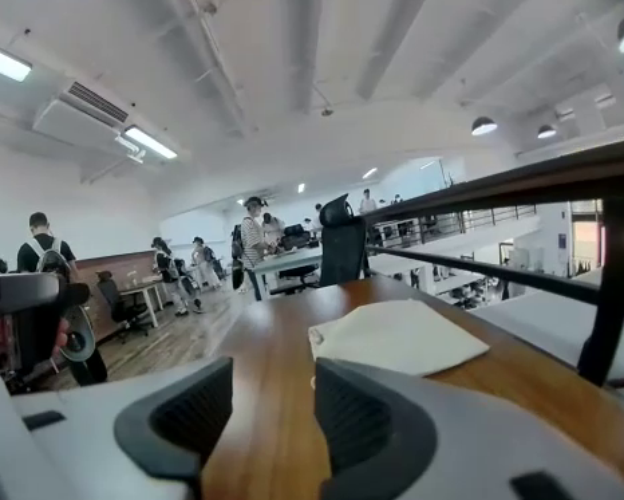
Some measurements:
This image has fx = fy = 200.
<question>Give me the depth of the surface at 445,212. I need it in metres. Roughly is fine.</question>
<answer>0.57m.</answer>
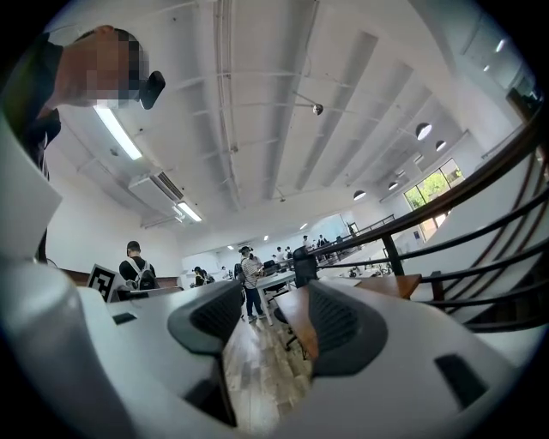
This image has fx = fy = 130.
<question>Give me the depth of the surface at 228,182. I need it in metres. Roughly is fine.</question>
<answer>3.41m.</answer>
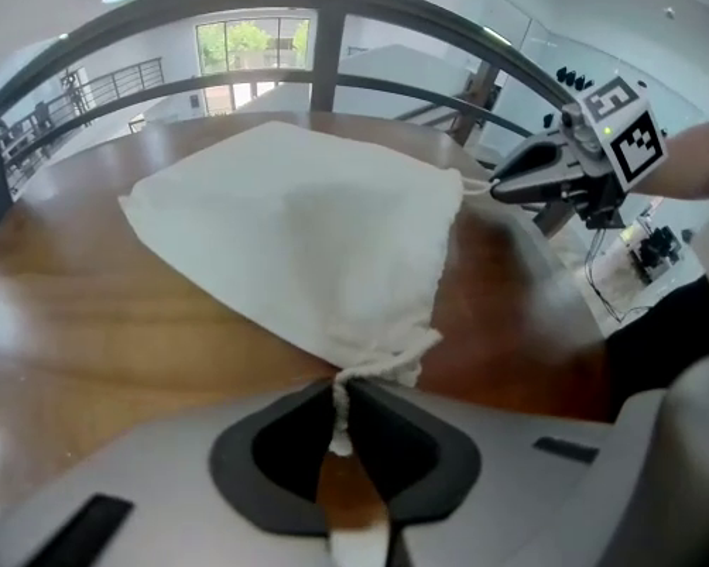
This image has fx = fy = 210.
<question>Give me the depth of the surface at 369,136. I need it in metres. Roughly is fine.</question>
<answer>0.31m.</answer>
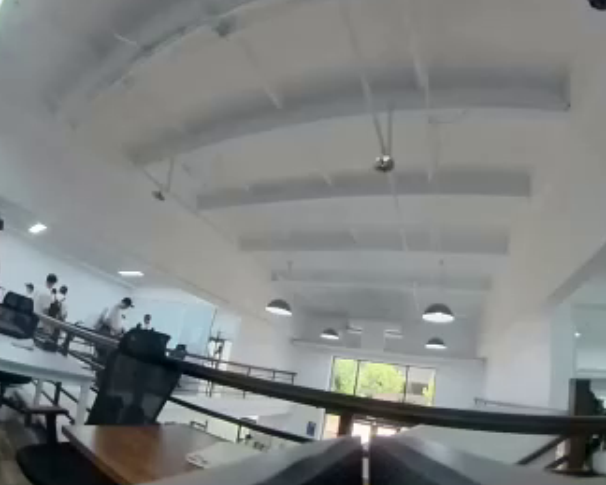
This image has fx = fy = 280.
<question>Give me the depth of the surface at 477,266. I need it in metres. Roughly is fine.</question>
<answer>4.54m.</answer>
